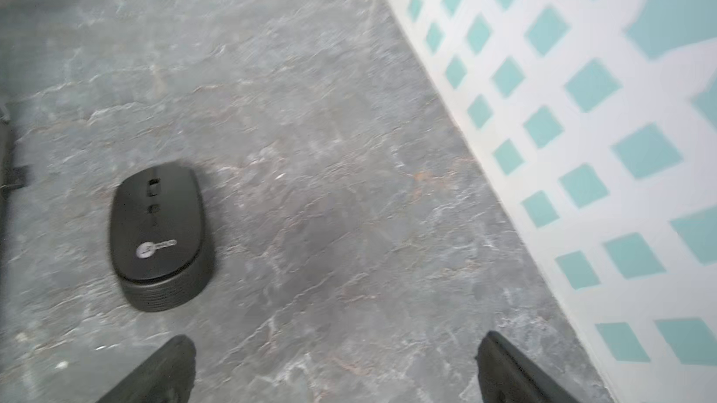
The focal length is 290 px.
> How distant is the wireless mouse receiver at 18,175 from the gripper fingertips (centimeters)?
Something like 26.2 cm.
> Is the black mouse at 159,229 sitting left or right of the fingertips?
Left, judging by the image.
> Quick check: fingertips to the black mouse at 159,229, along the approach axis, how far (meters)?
Roughly 0.098 m.
